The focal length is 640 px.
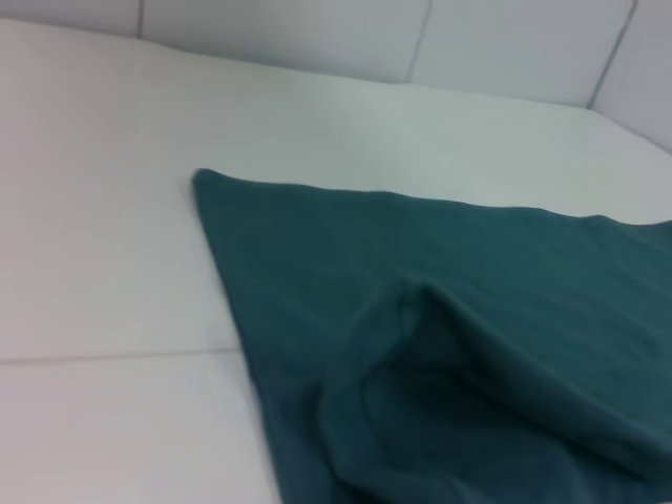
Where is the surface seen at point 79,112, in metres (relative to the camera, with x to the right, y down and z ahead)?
(-0.223, -0.129, 0.577)

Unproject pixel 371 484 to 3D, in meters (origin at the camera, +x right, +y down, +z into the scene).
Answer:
(0.019, 0.102, 0.288)

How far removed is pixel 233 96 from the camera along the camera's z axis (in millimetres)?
723

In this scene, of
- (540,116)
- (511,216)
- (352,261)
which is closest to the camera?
(352,261)

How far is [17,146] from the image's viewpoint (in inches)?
19.55

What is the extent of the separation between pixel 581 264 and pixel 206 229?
319 millimetres

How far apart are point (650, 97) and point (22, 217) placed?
93.7 centimetres

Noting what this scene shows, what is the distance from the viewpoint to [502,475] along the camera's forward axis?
0.319 meters

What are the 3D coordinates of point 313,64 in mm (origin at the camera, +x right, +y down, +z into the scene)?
(-22, -271, 904)

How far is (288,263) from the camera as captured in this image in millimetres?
440

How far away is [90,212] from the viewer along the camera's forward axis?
1.450 ft

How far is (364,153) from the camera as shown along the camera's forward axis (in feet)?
2.197

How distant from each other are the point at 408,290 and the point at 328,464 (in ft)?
0.295

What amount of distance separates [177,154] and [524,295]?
1.014ft

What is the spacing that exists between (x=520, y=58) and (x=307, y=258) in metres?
0.713

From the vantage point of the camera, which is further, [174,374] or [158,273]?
[158,273]

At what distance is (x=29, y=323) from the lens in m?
0.335

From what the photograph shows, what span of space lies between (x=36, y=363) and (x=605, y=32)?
1013mm

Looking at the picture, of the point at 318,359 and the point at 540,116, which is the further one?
the point at 540,116

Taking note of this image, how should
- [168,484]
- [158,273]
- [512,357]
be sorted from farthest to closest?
[158,273] > [512,357] > [168,484]

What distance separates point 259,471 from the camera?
29.0 cm

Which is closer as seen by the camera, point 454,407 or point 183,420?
point 183,420

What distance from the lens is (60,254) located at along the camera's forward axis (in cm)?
39.2
